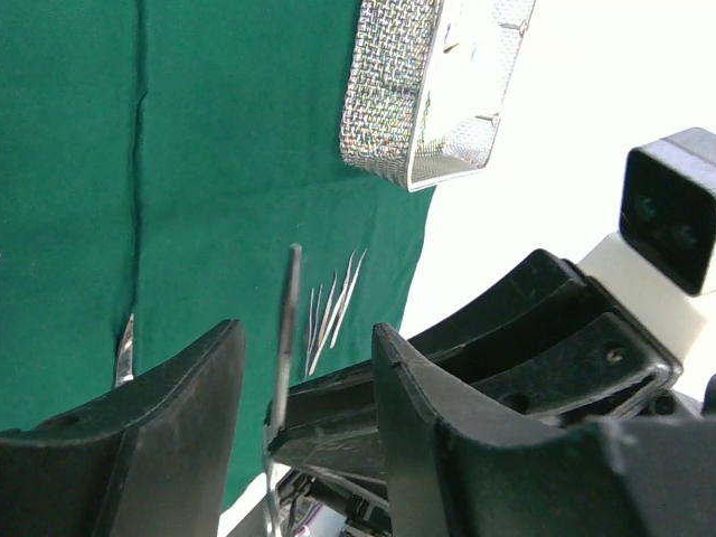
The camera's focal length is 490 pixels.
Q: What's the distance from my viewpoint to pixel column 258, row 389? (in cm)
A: around 40.2cm
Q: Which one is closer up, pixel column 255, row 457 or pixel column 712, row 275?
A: pixel column 712, row 275
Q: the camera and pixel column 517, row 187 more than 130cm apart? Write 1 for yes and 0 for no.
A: 0
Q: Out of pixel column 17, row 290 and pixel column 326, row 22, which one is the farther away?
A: pixel column 326, row 22
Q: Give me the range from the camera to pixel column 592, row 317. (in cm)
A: around 17.7cm
